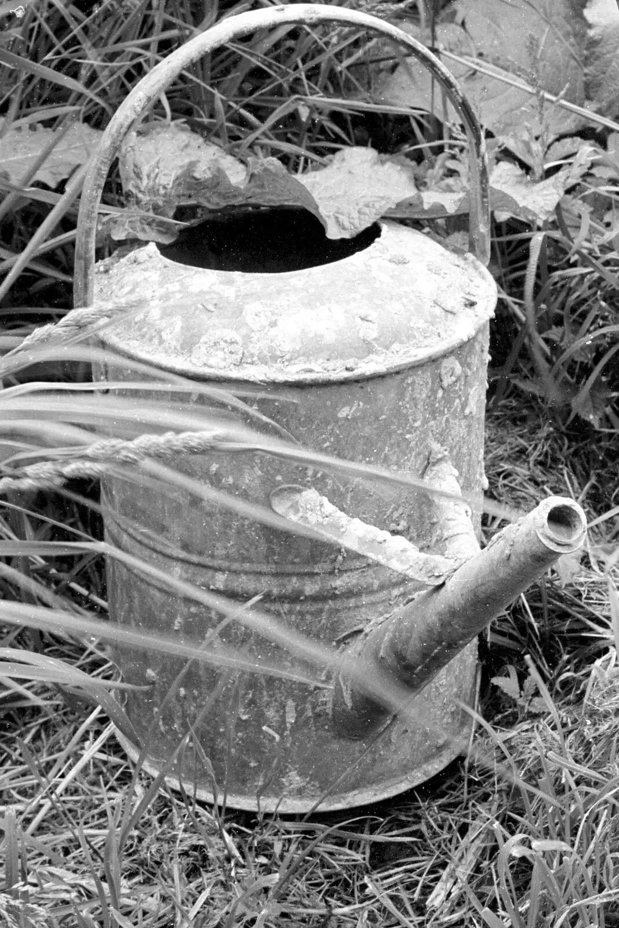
**Can you measure the base of watering can located at x=303, y=805 to the watering can spout located at x=448, y=615? Use millimetres. Leave out the unit.**
191

**Is the watering can located at x=348, y=533 nearer the camera than the dried leaf located at x=193, y=180, or is it the reverse?**
watering can

**Work out how far the surface at x=177, y=669 is from the camera's viewpoint. Use millimetres. Leave out the unit.**
893

**Depth estimate for the watering can spout, please. Use millimetres. Leave out the unit.**
756

**Would the watering can handle located at x=233, y=35 be more than 1300 mm from the camera in this shot?**
No

